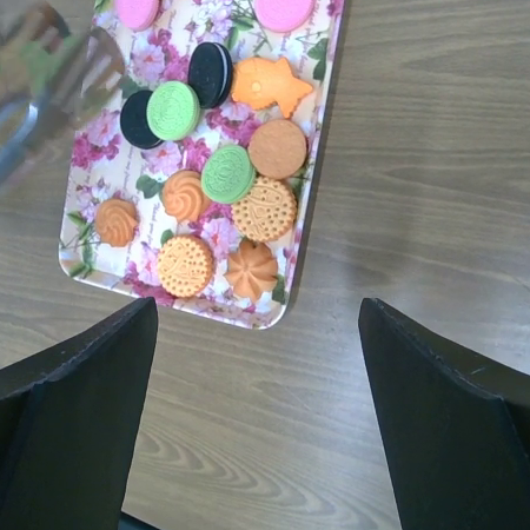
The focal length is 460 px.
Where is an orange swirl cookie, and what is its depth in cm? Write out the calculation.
Position in the image: (185, 200)
Edges: (175, 173), (194, 221)
Apparent size = sqrt((194 - 175)^2 + (221 - 173)^2) = 52 px
True size ≈ 4.0 cm
Depth = focal length * true size / apparent size = 460 * 4.0 / 52 = 35.4 cm
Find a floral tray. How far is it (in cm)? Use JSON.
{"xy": [209, 8], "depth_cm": 35.9}
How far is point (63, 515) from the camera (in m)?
0.08
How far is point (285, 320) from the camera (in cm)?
34.2
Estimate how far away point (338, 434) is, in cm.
32.8
